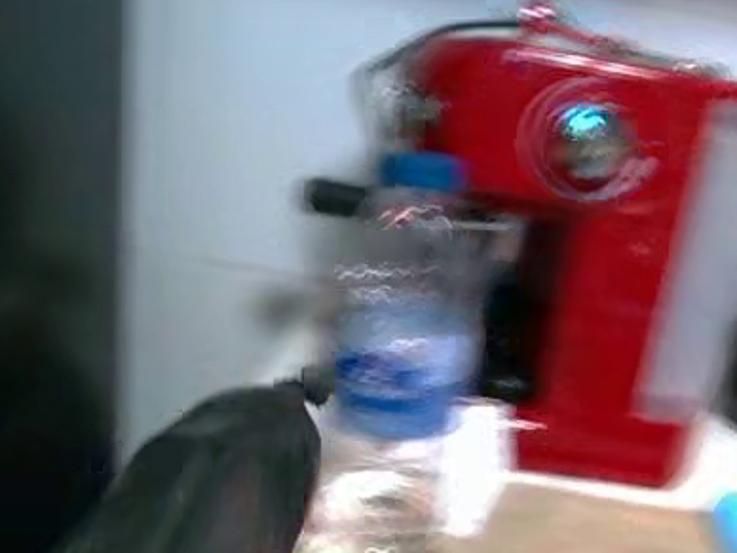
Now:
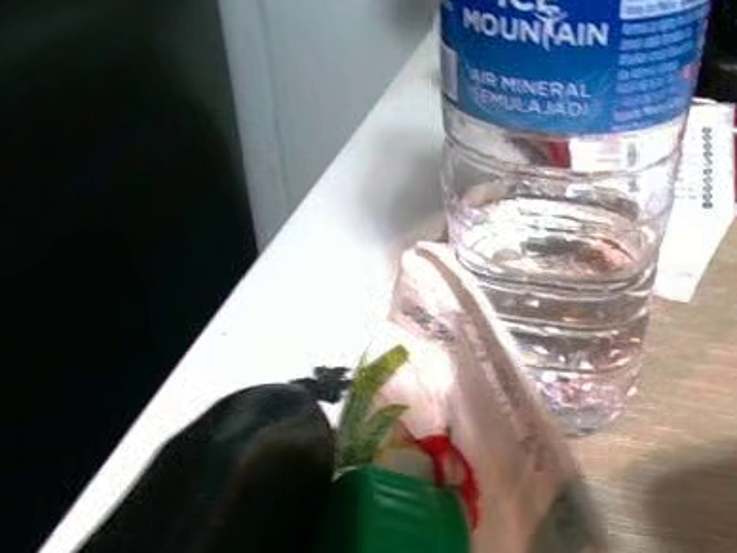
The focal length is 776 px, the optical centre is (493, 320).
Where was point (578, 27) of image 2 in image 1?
[402, 392]
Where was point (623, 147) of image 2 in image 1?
[427, 446]
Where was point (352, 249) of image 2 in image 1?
hidden
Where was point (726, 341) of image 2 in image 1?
out of view
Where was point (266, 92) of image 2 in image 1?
[143, 368]
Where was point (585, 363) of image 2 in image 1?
out of view
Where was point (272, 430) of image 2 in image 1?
on the gripper
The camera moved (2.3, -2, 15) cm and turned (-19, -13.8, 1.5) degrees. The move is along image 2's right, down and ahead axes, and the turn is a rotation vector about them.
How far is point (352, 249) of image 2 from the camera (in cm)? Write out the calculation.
Match in image 1: hidden, so can't triangulate
Estimated depth ≈ 30.3 cm
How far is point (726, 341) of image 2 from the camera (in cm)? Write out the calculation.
Match in image 1: out of view, so can't triangulate
Estimated depth ≈ 26.8 cm
